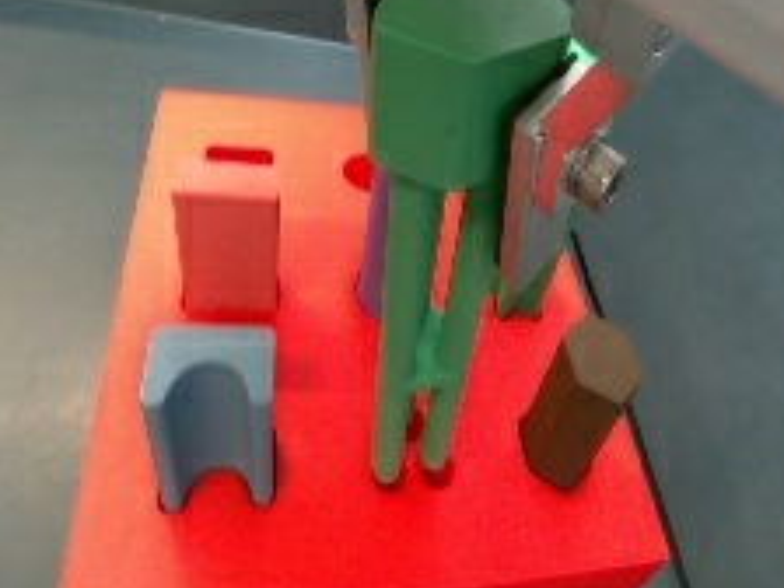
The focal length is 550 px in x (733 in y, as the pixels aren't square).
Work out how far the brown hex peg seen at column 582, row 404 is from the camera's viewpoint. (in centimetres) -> roughly 20.6 centimetres
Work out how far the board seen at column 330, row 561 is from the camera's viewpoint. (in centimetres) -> roughly 19.8 centimetres
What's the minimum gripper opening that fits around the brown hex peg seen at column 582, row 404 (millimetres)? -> roughly 30 millimetres
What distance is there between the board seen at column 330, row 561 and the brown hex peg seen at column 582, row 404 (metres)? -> roughly 0.103 metres
